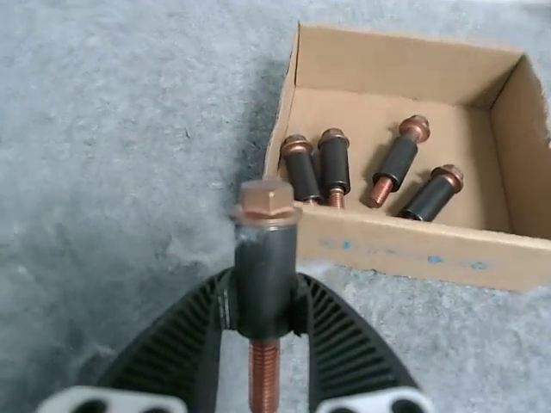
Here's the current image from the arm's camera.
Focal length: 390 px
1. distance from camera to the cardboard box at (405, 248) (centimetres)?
18.8 centimetres
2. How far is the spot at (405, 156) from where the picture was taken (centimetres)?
24.2 centimetres
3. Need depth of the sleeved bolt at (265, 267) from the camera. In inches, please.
4.4 inches
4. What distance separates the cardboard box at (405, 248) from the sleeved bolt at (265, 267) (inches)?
3.9 inches
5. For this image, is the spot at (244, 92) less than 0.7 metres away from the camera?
yes
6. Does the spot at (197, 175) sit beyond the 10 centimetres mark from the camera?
yes
